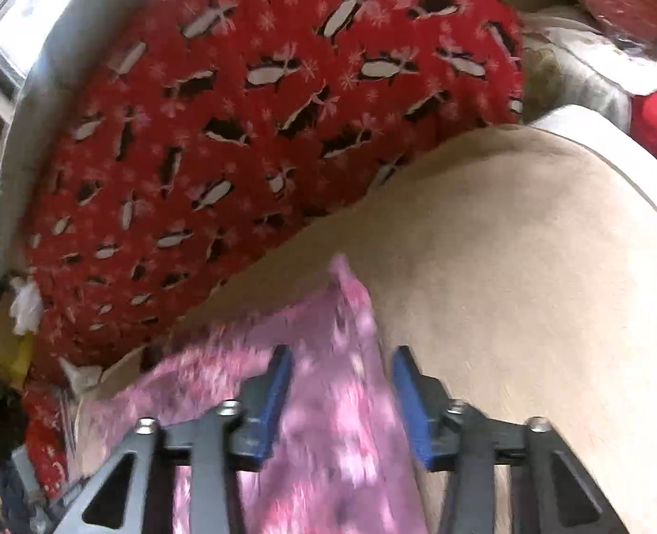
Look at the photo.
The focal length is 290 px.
The depth of the point at (438, 72) is 207 millimeters.
Of the point at (147, 284) and the point at (295, 107), the one farther from the camera is the point at (147, 284).
Of the point at (540, 222) and the point at (292, 157), the one nearer the lens is the point at (540, 222).
The point at (176, 418) lies at roughly 200 millimeters from the camera.
Going straight from the point at (147, 284) to the point at (176, 418) covers 225 millimeters.
The distance from the camera to the point at (580, 293) is 104 millimeters.
